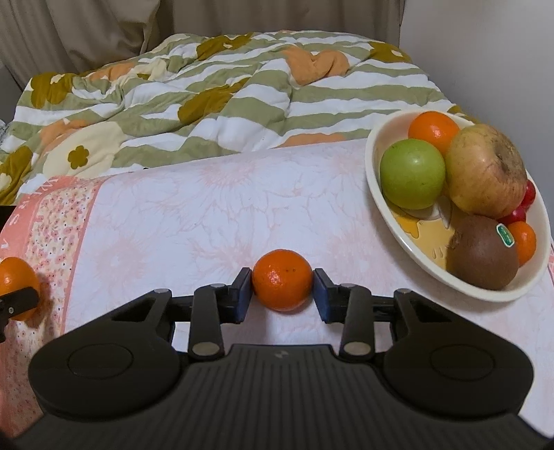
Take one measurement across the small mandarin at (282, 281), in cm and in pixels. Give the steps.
Actual size ≈ 3.8 cm
Edge pixels: (282, 249), (282, 312)
Size in the image = 312 − 249 = 63 px
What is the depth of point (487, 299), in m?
0.116
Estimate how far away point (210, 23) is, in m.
0.973
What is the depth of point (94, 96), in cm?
65.2
